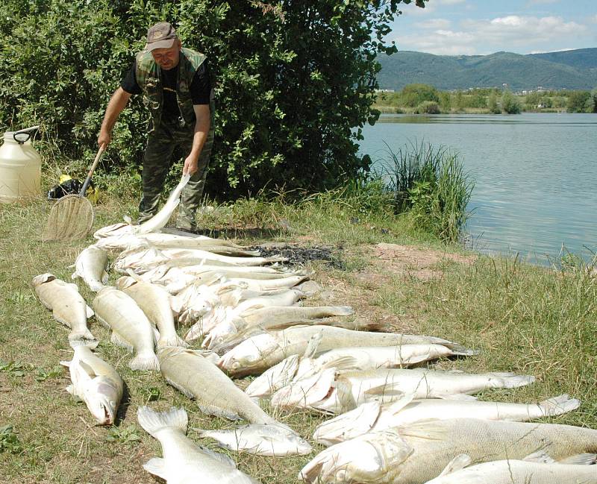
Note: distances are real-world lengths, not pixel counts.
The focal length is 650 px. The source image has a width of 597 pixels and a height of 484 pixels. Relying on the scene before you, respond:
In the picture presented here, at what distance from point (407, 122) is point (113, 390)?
37.1 metres

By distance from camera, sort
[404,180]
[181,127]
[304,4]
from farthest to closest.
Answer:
1. [404,180]
2. [304,4]
3. [181,127]

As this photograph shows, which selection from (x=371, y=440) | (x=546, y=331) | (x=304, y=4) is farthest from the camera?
(x=304, y=4)

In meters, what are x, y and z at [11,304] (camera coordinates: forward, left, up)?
(5.28, 2.34, -0.51)

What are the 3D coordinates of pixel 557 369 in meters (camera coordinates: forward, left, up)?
(4.09, -1.64, -0.81)

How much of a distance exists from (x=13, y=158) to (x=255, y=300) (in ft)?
19.5

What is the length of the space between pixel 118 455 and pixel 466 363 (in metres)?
2.38

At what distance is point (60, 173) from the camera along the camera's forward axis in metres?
10.3

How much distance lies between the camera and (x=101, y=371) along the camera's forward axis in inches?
151

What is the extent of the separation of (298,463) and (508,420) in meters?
1.18

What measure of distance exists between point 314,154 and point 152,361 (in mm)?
6370

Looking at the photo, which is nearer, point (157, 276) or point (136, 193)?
point (157, 276)

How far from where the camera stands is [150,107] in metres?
7.26

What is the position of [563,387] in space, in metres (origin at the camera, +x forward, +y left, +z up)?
(4.00, -1.64, -0.90)

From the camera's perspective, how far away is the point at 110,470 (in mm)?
3174

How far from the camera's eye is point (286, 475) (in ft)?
10.3

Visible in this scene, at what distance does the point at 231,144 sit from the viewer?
9273mm

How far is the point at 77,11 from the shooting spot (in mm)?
10008

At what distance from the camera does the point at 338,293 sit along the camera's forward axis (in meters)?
5.93

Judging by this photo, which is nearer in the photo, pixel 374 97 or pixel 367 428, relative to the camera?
pixel 367 428

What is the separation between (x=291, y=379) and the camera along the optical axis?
12.4 feet

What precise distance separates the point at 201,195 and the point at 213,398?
4.39 metres

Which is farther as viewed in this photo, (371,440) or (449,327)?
(449,327)
